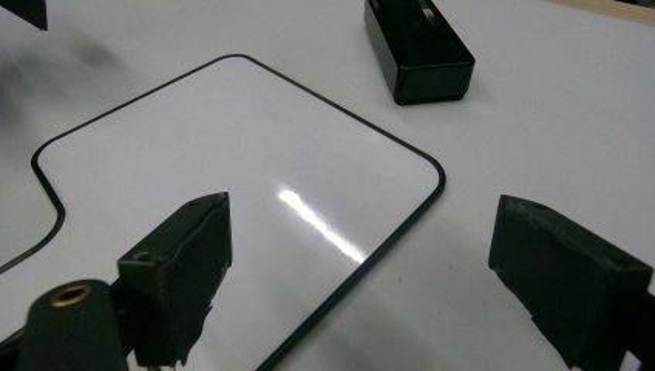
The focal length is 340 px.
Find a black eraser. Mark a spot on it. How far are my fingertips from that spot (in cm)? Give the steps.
Where the fingertips would meet: at (353, 204), depth ≈ 11.2 cm
Black eraser: at (427, 57), depth ≈ 21.0 cm
Ahead = object depth − fingertip depth = 21.0 − 11.2 = 9.8 cm
Right of the fingertips ≈ 5.4 cm
Down from the fingertips ≈ -8.6 cm
Total distance = √(ahead² + right² + down²) = √(9.8² + 5.4² + (-8.6)²) = 14.1 cm
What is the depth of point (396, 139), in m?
0.197
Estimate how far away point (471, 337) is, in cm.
12.8
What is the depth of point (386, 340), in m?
0.129
